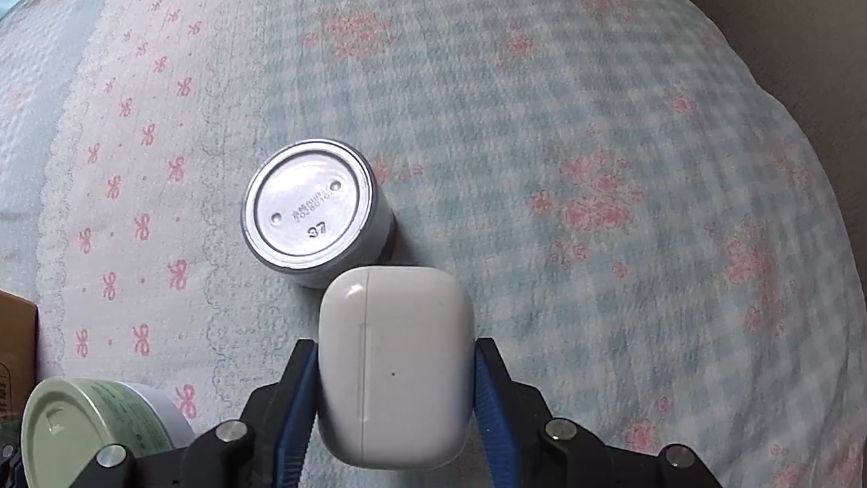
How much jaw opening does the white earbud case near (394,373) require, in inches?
Somewhere near 1.6 in.
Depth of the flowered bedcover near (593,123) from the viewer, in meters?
Its depth is about 0.178 m.
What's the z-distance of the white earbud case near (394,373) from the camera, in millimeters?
About 99 mm from the camera.
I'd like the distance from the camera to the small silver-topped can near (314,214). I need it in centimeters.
14.3 cm from the camera.
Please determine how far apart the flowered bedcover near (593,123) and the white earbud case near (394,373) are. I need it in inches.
Straight line: 6.1 in.
